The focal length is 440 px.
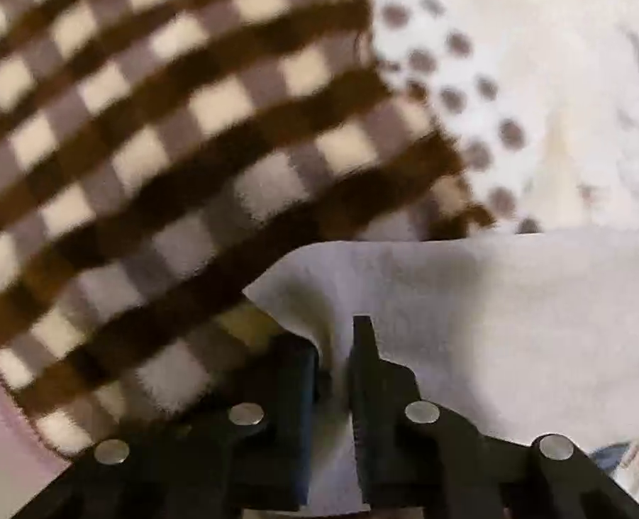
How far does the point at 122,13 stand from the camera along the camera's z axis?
10.9cm

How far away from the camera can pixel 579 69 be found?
0.147m

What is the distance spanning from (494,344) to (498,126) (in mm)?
73

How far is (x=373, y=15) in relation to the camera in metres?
0.126

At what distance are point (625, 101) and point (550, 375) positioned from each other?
0.424ft

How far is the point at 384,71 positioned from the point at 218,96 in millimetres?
52

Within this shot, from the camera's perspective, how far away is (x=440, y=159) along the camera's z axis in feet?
0.421

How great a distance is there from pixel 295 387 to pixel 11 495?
122 mm

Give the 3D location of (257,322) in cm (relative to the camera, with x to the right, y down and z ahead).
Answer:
(-1.7, 1.7, 11.6)

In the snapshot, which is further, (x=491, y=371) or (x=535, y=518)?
(x=491, y=371)

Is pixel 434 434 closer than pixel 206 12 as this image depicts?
Yes

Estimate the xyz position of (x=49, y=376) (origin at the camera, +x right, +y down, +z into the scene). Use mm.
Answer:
(-78, 36, 106)

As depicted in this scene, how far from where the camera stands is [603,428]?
0.136 meters

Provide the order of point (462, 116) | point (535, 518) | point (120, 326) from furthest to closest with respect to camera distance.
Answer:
point (462, 116)
point (120, 326)
point (535, 518)

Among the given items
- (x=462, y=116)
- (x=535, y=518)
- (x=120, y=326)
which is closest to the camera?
(x=535, y=518)

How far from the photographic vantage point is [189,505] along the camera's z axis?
0.057 m

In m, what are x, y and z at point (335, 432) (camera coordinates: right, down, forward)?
(0.004, 0.047, 0.111)

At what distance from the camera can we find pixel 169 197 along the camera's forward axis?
0.368 feet

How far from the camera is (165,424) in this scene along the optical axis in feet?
0.364

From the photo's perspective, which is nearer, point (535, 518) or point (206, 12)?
point (535, 518)

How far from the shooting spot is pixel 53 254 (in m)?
0.106

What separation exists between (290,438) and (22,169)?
0.104 metres
